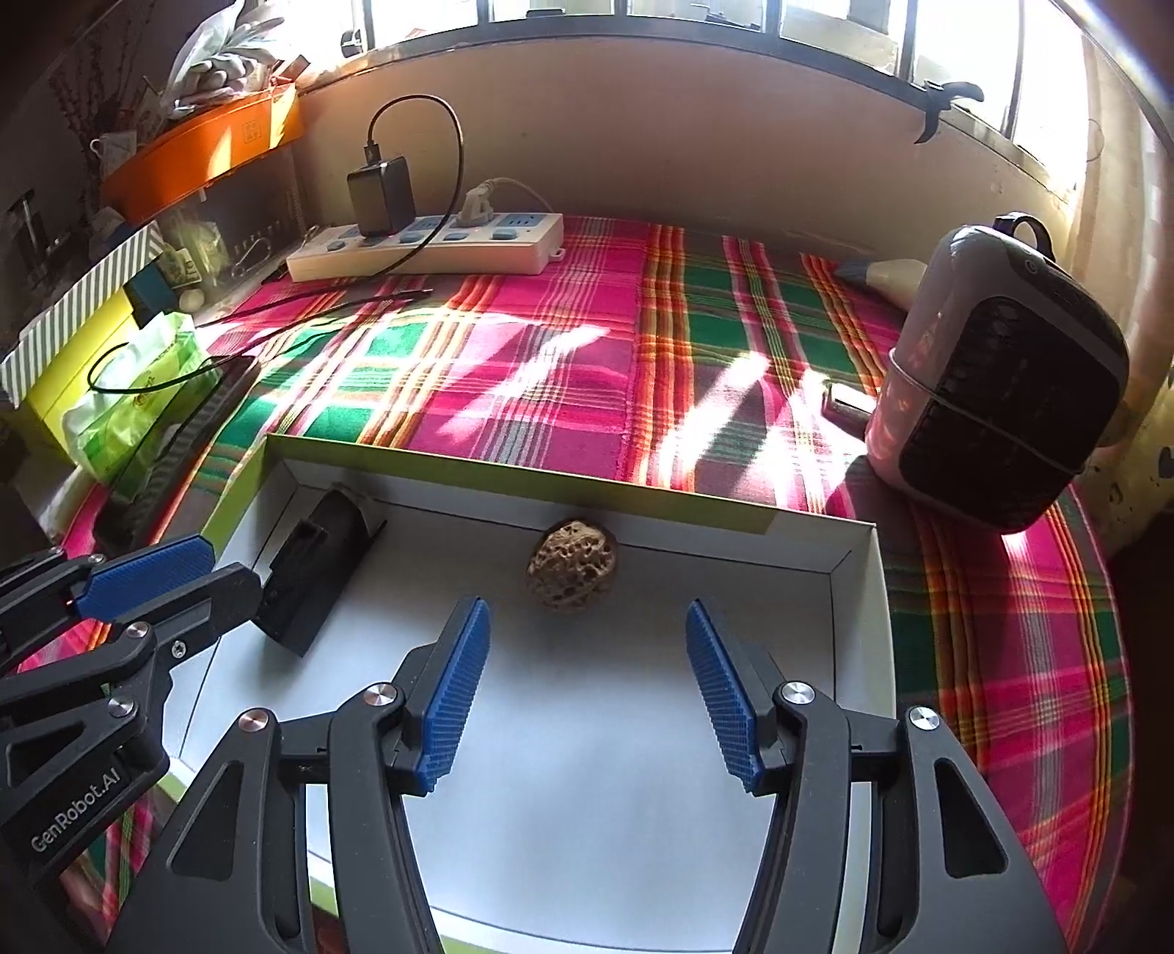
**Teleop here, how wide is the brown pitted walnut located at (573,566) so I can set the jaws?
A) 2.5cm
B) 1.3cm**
A) 2.5cm

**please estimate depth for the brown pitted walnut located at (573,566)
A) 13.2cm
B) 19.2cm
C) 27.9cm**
A) 13.2cm

